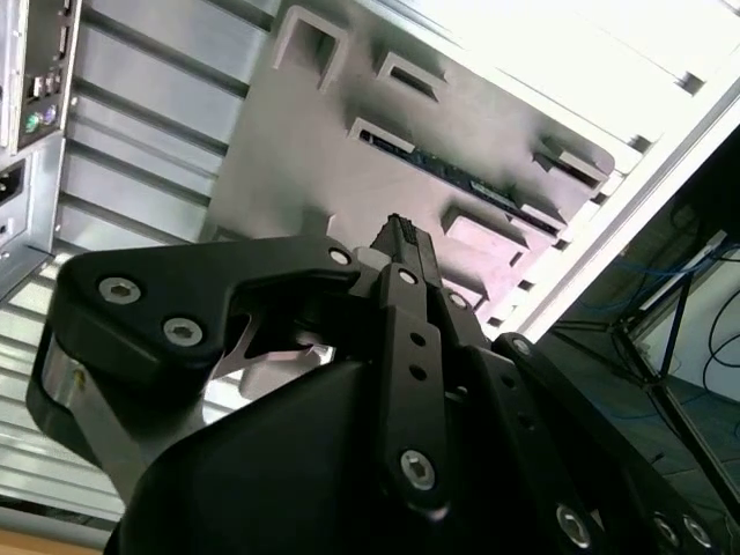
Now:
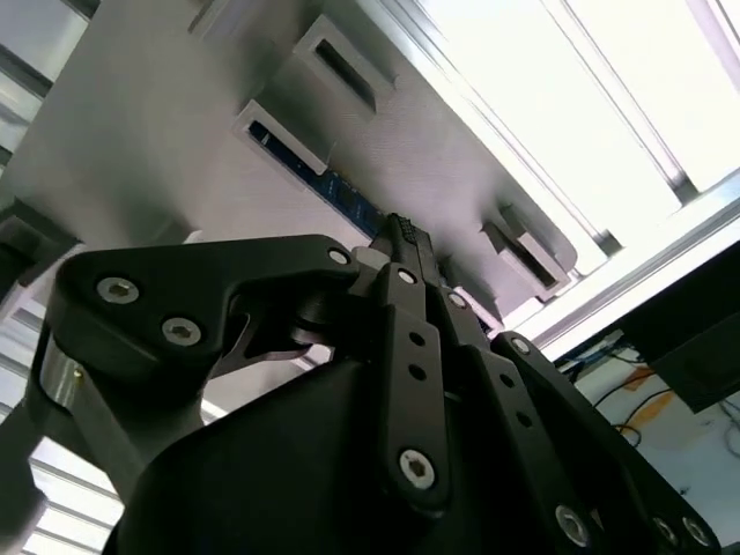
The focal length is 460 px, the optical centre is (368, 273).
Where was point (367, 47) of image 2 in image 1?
[420, 59]
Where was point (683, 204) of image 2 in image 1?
[693, 93]
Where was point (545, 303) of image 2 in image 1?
[599, 204]
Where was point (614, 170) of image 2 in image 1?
[625, 86]
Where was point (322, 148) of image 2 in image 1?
[408, 135]
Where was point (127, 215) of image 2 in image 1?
[286, 217]
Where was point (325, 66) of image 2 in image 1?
[398, 81]
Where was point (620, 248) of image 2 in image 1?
[650, 144]
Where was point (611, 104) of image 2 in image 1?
[607, 40]
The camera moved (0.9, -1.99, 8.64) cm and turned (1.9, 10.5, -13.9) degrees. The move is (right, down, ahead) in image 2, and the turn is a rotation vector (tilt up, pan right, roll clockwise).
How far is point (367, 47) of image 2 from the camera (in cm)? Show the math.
In image 1: (420, 59)
Lens distortion: small
With the camera's turn undone = (420, 59) rotated by (-1.9, -10.5, 13.9) degrees = (383, 88)
Disparity in y = 88 - 47 = 41 px
Pixels from centre = 88 - 273 = -185 px
Depth = (focal length * move down - pixels from centre * move ahead) / disparity = (460 * (-1.99) - (-185) * 8.64) / 41 = (-915.4 - (-1598.4)) / 41 = 683 / 41 = 16.7 cm
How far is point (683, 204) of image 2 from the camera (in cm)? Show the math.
In image 1: (693, 93)
Lens distortion: small
With the camera's turn undone = (693, 93) rotated by (-1.9, -10.5, 13.9) degrees = (605, 192)
Disparity in x = 605 - 683 = -78 px
Pixels from centre = 605 - 368 = 237 px
Depth = (focal length * move right - pixels from centre * move ahead) / disparity = (460 * 0.9 - 237 * 8.64) / (-78) = (414 - 2047.68) / (-78) = -1633.68 / (-78) = 20.9 cm
